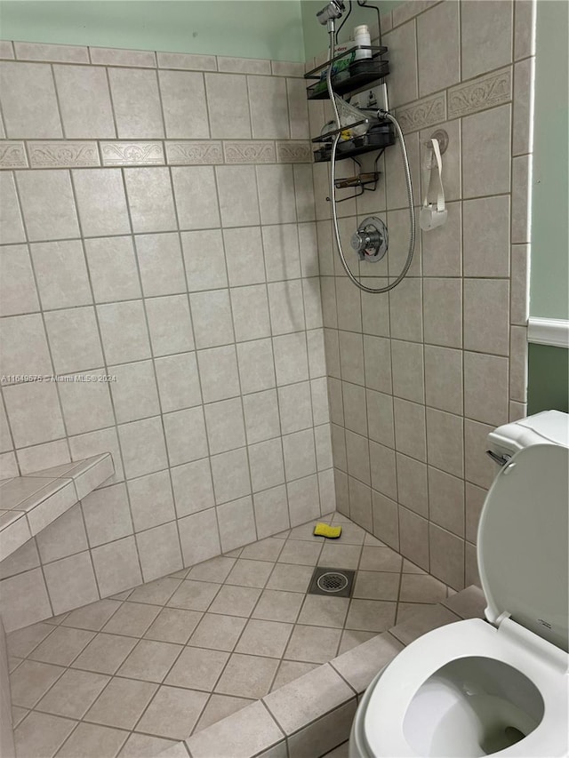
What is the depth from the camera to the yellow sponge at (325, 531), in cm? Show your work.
Opposite edges: (313, 529), (341, 534)
Real size parallel to the image plane ≈ 12.3 cm
Apparent size = √((341 - 313)² + (534 - 529)²) = 28 px
Focal length ≈ 520 px
Depth = focal length · real size / apparent size = 520 · 12.3 / 28 = 228.4 cm
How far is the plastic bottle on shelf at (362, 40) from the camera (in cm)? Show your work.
Opposite edges: (361, 24), (363, 59)
Real size parallel to the image plane ≈ 10.1 cm
Apparent size = √((363 - 361)² + (59 - 24)²) = 35 px
Depth = focal length · real size / apparent size = 520 · 10.1 / 35 = 150.1 cm
